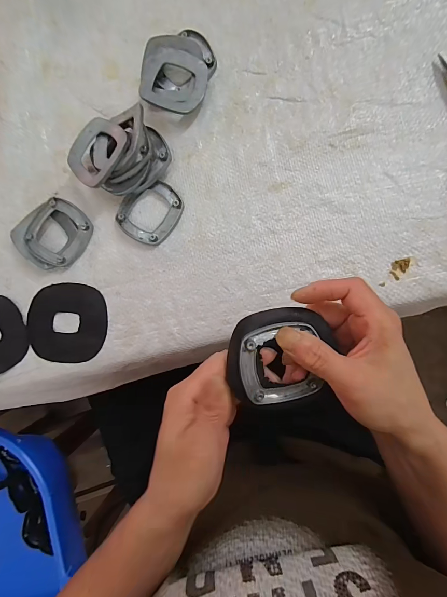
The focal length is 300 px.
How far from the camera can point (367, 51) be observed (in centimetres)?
28.2

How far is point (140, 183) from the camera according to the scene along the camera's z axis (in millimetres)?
285

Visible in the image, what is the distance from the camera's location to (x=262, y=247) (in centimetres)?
28.1

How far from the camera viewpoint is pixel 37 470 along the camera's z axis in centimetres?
38.3

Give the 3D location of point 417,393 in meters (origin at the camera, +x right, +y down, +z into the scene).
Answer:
(0.126, 0.062, 0.192)

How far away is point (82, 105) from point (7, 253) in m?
0.174

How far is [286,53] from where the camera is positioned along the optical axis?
0.950 feet

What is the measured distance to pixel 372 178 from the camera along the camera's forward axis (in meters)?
0.274

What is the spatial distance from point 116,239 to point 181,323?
0.348 ft

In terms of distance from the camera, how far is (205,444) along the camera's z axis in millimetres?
182

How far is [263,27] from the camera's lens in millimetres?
294

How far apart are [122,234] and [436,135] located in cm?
30.7

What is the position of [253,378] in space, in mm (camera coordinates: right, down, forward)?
(21, 57, 209)

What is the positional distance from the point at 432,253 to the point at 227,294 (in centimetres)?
18.7

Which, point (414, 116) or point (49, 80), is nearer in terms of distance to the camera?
point (414, 116)

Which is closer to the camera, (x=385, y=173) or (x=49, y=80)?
(x=385, y=173)

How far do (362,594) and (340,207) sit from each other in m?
0.280

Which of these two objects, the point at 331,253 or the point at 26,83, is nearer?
the point at 331,253

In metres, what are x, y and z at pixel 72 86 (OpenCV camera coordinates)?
(-0.159, -0.223, 0.311)

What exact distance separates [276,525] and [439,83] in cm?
41.1

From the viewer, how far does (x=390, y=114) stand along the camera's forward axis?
0.272 meters
